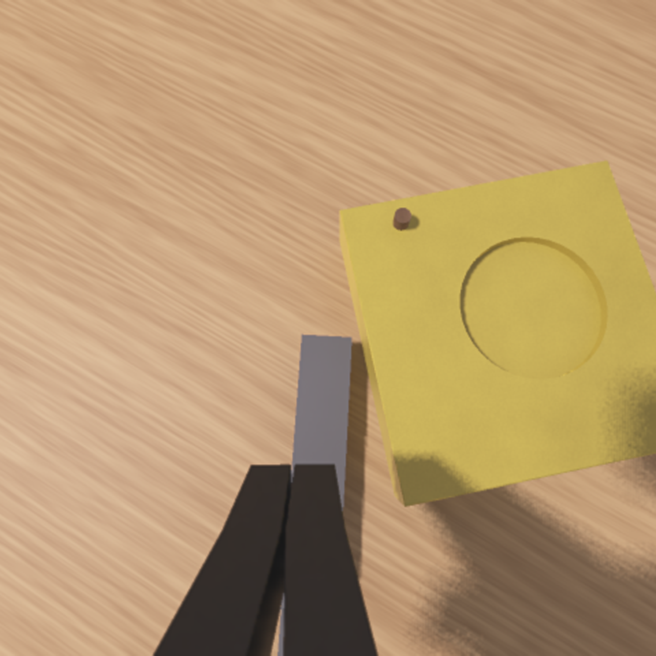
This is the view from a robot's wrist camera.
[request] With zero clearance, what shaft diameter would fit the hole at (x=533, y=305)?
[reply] approx. 5 centimeters
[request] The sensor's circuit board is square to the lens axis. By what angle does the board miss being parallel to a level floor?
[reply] approx. 13 degrees
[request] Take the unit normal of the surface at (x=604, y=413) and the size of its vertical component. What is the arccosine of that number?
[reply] approx. 0 degrees
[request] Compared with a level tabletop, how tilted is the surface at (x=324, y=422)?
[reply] approx. 0 degrees
